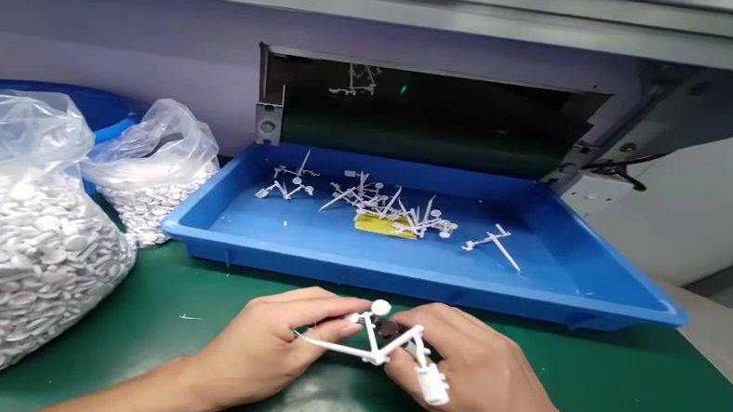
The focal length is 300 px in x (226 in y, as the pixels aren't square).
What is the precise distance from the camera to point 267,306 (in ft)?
0.668

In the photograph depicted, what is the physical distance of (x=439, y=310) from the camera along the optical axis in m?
0.257

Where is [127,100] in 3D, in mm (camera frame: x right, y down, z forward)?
(-427, -253, 466)

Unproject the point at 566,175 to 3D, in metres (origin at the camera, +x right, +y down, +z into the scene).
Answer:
(0.309, -0.063, 0.540)

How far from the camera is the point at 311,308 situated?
0.688 ft

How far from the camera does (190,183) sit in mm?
366

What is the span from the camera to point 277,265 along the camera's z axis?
1.126ft

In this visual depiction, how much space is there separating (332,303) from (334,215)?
0.282 m

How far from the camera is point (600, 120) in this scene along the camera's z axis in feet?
1.872

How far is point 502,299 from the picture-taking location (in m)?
0.370

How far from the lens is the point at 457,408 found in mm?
205

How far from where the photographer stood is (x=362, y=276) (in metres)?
0.334

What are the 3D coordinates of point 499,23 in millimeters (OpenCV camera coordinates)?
(104, -195, 270)

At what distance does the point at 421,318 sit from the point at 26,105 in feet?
1.186

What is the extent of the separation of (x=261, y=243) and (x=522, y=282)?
0.363m
